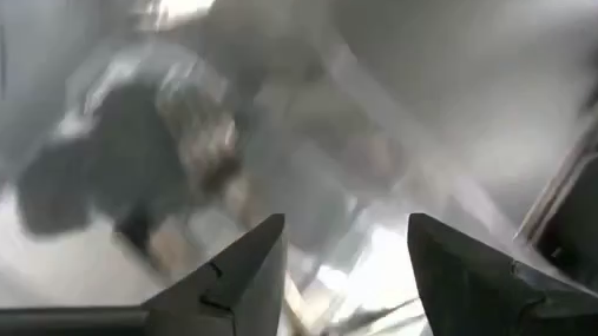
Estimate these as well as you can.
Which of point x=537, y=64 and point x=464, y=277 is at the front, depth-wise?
point x=464, y=277
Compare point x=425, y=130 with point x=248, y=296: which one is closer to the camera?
point x=248, y=296
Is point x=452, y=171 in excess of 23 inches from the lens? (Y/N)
N.
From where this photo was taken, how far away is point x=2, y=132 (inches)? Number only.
5.4
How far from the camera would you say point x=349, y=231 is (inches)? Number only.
8.2
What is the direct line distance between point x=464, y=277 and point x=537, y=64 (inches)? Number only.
9.5
